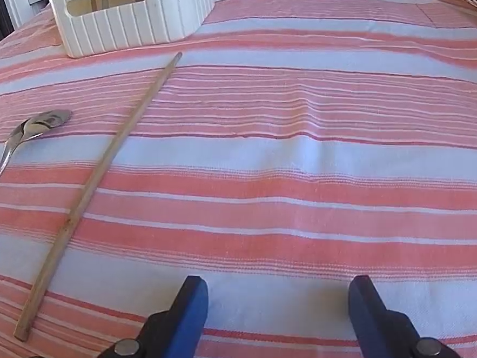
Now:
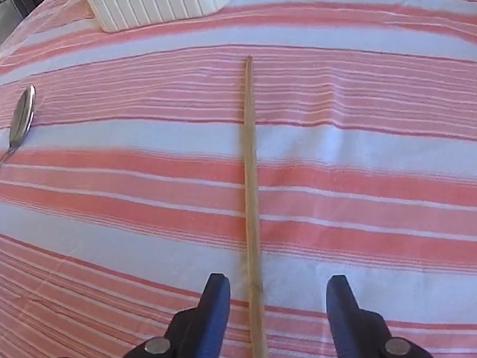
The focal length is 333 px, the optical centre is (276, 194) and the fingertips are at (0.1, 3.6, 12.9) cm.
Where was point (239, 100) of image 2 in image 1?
[207, 115]
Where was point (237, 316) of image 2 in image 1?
[216, 344]
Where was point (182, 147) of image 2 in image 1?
[145, 161]
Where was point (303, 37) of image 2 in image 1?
[273, 58]
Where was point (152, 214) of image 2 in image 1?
[114, 232]
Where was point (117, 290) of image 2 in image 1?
[85, 325]
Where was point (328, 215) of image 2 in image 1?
[312, 226]
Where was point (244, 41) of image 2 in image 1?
[213, 63]
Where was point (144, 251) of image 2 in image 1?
[110, 275]
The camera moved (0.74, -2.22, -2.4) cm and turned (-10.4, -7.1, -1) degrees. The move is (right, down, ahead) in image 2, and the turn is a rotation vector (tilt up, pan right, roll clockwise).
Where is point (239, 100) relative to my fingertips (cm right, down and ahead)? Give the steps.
Match in image 1: (207, 115)
Lens distortion: small
With the camera's turn undone = (207, 115) rotated by (10.4, 7.1, 1) degrees = (248, 49)
Disparity in y = 49 − 100 = -51 px
Pixels from centre = 49 − 194 = -145 px
Depth = (focal length × move down − pixels from centre × move ahead) ÷ disparity = (333 × (-2.22) − (-145) × (-2.4)) ÷ (-51) = (-739.26 − 348) ÷ (-51) = -1087.26 ÷ (-51) = 21.3 cm
Right of the camera ≈ -2.5 cm
Down from the camera ≈ -6.2 cm
Offset = (right, down, depth) − fingertips = (-2.5, -6.2, 21.3) − (0.1, 3.6, 12.9) = (-2.6, -9.8, 8.4) cm
If I closed now, would that point be between the fingertips? no
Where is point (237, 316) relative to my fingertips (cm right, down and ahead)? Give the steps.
Match in image 1: (216, 344)
Lens distortion: too large to triangulate
Estimated depth ≈ 14.5 cm
Right of the camera ≈ -1.8 cm
Down from the camera ≈ 5.6 cm
Offset = (right, down, depth) − fingertips = (-1.8, 5.6, 14.5) − (0.1, 3.6, 12.9) = (-1.9, 2.0, 1.6) cm
If I closed now, would that point be between the fingertips? no
